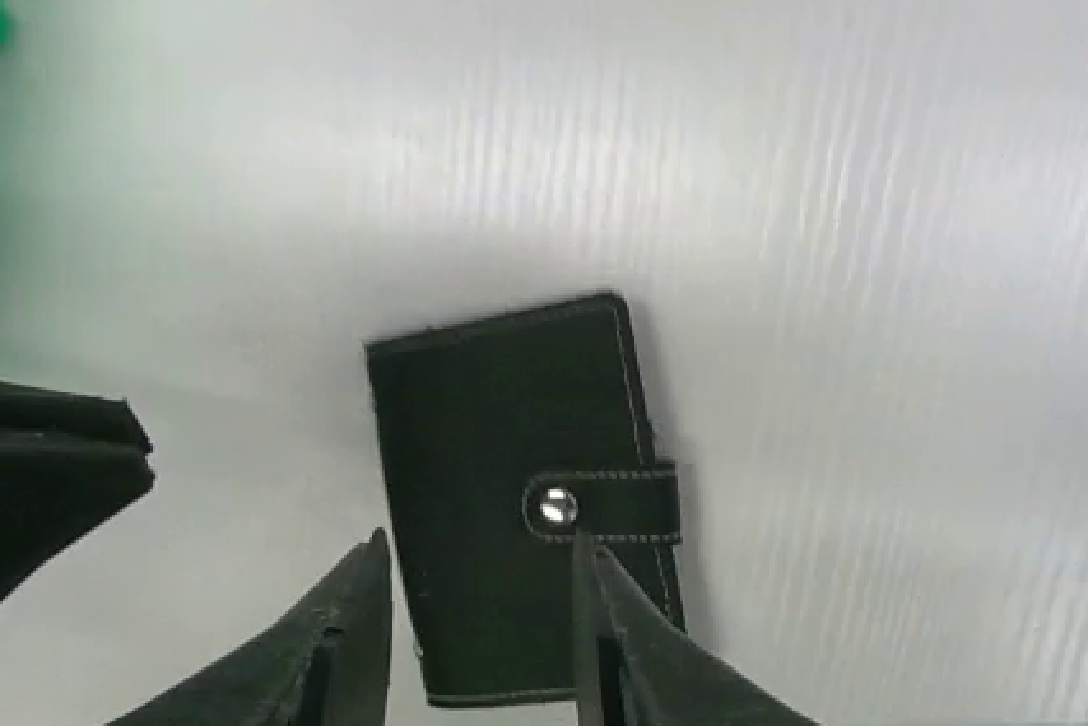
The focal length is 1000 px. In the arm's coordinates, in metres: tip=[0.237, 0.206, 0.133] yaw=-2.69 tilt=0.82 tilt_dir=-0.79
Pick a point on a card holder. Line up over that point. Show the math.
Card holder: pixel (518, 444)
Spot straight below the gripper: (642, 468)
Offset right in the image: about -0.033 m
Offset up in the image: about 0.005 m
Image right, in the arm's axes = (cos(yaw), sin(yaw)) = (cos(-2.69), sin(-2.69)) = (-0.900, -0.436)
Image up, in the arm's axes = (-sin(yaw), cos(yaw)) = (0.436, -0.900)
Move = offset right * image right + offset up * image up = -0.033 * (-0.900, -0.436) + 0.005 * (0.436, -0.900) = (0.032, 0.010) m
Target = tip + move = (0.237, 0.206) + (0.032, 0.010) = (0.269, 0.216) m
Distance to move = sqrt(0.032^2 + 0.010^2) = 0.034 m
Lined up to begin with (within 0.02 m)? 0.034 >= 0.02, so no
